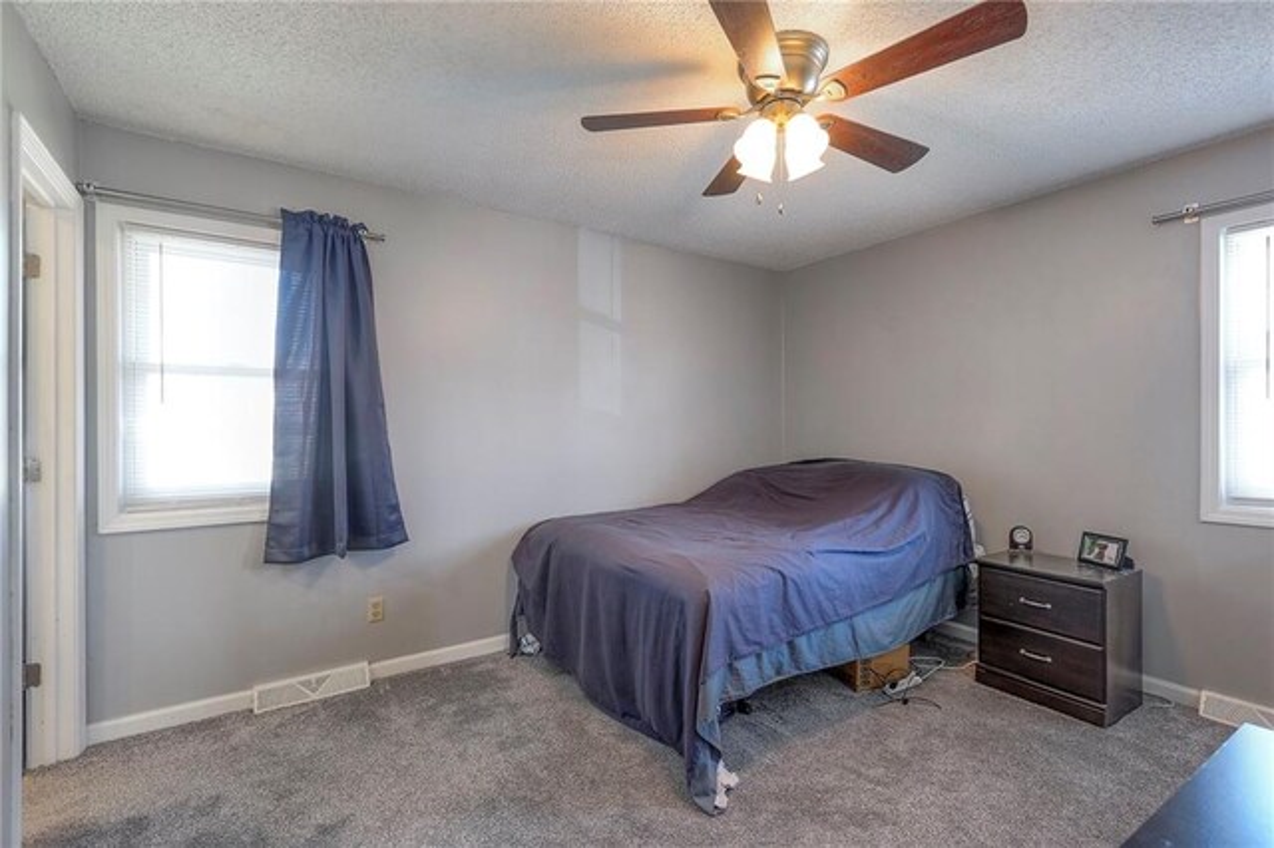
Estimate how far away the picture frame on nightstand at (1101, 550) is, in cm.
264.3
